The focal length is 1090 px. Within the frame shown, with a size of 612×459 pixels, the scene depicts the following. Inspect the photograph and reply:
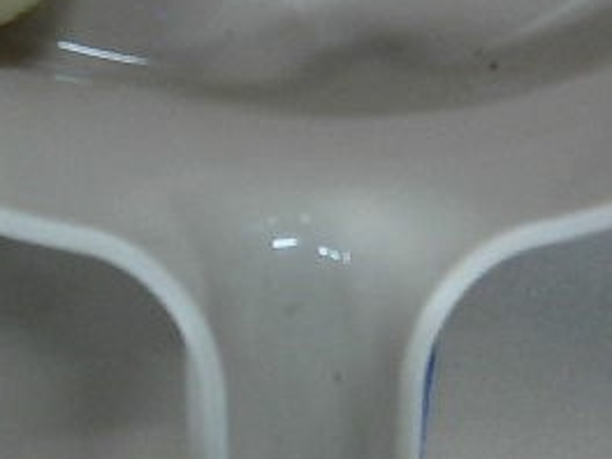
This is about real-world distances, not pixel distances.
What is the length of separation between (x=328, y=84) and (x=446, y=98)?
0.067 feet

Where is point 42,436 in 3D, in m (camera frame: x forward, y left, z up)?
(0.230, 0.057, -0.045)

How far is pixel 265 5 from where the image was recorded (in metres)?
0.194

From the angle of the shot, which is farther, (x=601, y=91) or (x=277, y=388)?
(x=601, y=91)

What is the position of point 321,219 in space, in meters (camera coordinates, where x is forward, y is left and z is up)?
(0.155, -0.002, 0.001)

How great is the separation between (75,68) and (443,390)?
11.3 cm

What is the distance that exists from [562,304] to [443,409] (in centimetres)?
3.5

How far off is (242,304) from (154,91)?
2.19 inches

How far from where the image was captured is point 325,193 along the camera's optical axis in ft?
0.518

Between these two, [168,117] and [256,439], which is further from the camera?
[168,117]

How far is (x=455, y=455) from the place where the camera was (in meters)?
0.253

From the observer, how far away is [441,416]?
0.249 metres

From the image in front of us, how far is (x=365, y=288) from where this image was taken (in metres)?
0.150

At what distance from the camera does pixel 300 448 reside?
0.470 feet

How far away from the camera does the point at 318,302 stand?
0.490 feet

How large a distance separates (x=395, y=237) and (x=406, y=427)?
27mm

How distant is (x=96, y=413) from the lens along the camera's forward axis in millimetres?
230

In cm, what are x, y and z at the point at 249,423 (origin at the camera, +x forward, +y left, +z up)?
(14.2, 0.7, -2.6)

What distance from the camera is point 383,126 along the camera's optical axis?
180 mm

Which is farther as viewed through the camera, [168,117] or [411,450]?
[168,117]
